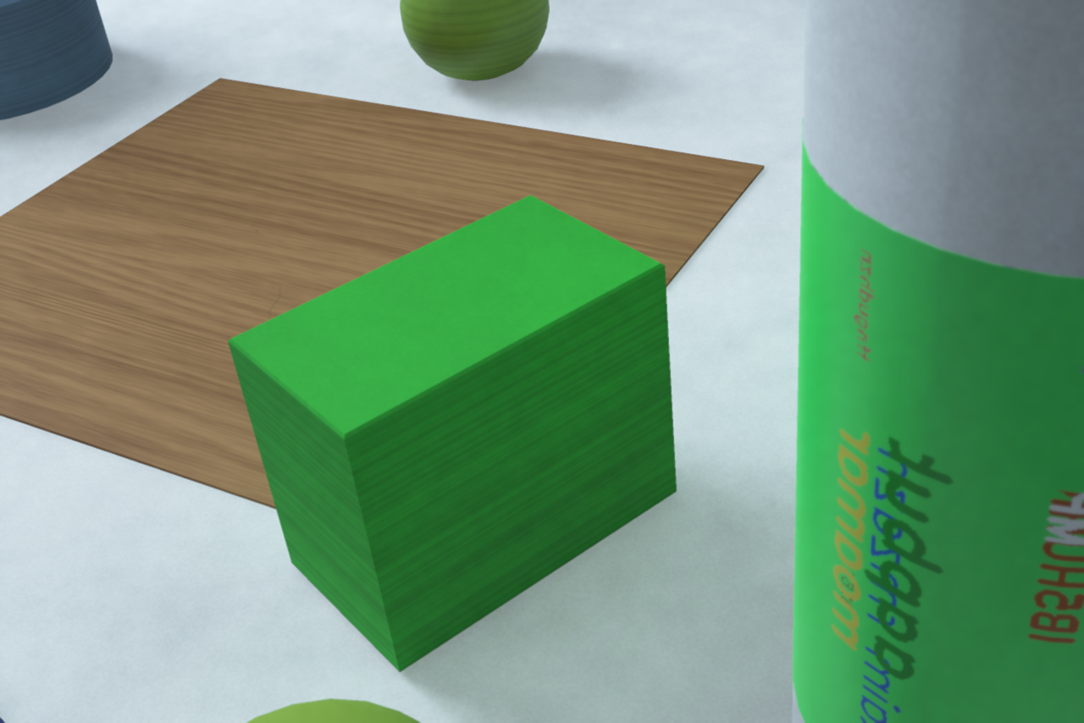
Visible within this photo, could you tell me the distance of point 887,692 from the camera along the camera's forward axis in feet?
0.675

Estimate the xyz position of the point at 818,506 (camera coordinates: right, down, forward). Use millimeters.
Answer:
(42, 22, 204)

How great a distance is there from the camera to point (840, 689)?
0.217 m

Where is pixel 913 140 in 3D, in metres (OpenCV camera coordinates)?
(0.042, -0.025, 0.153)

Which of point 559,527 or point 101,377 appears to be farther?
point 101,377

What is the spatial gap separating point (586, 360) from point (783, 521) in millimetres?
73

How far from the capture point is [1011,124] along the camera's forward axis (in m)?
0.143

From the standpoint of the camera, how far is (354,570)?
300 mm

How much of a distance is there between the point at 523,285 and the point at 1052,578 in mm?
154

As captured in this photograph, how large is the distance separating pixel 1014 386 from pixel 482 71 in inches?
16.49

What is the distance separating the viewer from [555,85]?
562 mm

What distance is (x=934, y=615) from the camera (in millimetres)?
190

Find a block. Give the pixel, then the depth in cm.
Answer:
(463, 420), 28.6 cm

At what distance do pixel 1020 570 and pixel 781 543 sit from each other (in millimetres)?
155

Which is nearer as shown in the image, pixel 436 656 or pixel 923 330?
pixel 923 330

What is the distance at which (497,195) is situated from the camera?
19.19 inches

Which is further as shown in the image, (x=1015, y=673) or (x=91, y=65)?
(x=91, y=65)

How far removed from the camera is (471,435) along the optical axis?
0.290 metres
